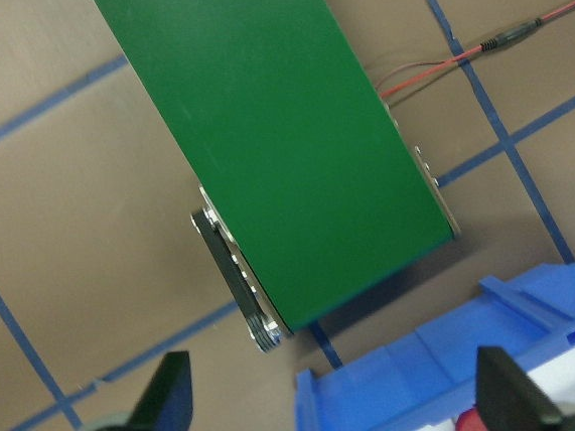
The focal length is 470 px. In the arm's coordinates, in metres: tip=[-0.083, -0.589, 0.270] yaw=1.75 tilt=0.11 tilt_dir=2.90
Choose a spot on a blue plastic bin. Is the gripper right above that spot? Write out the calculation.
Blue plastic bin: at (413, 383)
Going straight down, the gripper lands at: (301, 262)
Gap right in the image ≈ 0.081 m
Gap up in the image ≈ -0.091 m
Image right, in the arm's axes = (cos(yaw), sin(yaw)) = (cos(1.75), sin(1.75)) = (-0.178, 0.984)
Image up, in the arm's axes = (-sin(yaw), cos(yaw)) = (-0.984, -0.178)
Move = gap right * image right + gap up * image up = 0.081 * (-0.178, 0.984) + (-0.091) * (-0.984, -0.178) = (0.075, 0.096) m
Target = tip + move = (-0.083, -0.589) + (0.075, 0.096) = (-0.008, -0.493) m
Length of the move = sqrt(0.075^2 + 0.096^2) = 0.122 m
Lined up (within 0.02 m)? 0.122 >= 0.02, so no
